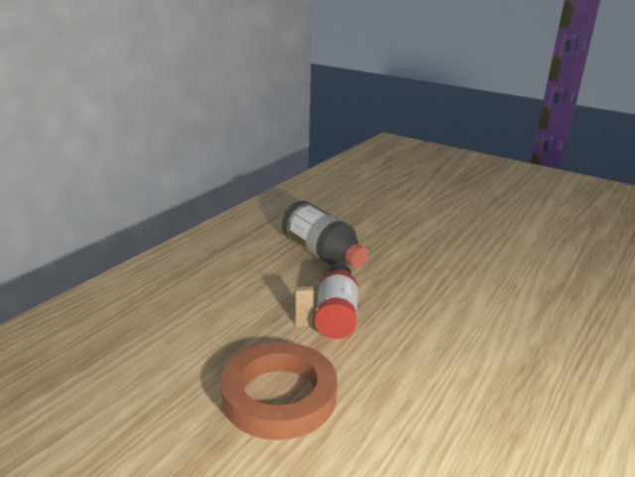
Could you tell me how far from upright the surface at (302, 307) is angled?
0°.
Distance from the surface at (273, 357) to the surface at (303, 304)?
8.7 cm.
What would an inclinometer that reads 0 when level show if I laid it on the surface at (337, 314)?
90°.
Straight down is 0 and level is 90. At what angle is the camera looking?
63°.
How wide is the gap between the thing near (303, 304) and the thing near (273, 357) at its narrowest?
6.0 cm.
